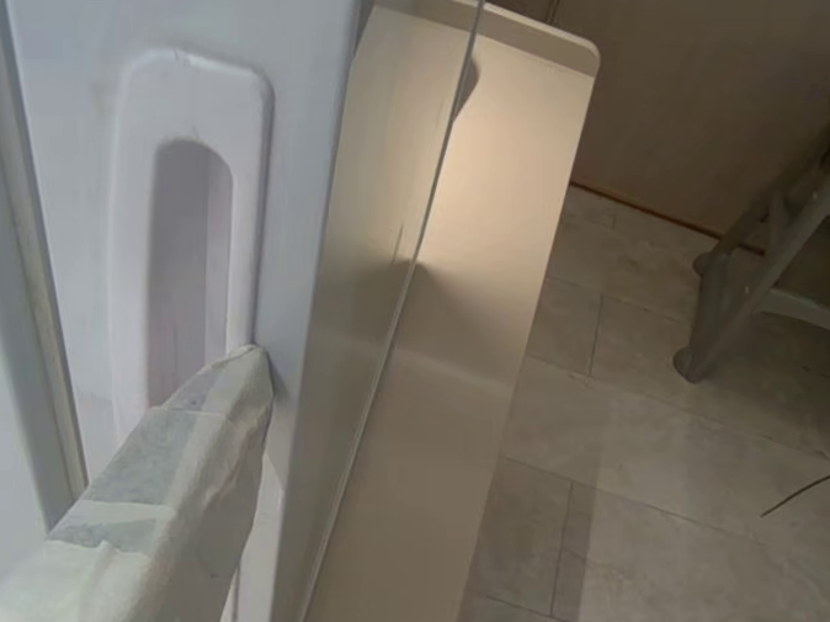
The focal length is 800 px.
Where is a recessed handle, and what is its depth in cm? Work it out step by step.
Location: (185, 254)
Edges: (110, 242), (257, 253)
Apparent span = √((257 − 110)² + (253 − 242)²) = 147 px
Physical span ≈ 2.4 cm
Distance from the camera = focal length × physical span ÷ apparent span = 800 × 2.4 ÷ 147 = 13.1 cm
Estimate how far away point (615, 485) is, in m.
1.520
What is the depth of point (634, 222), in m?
2.079
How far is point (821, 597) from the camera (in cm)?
152.2
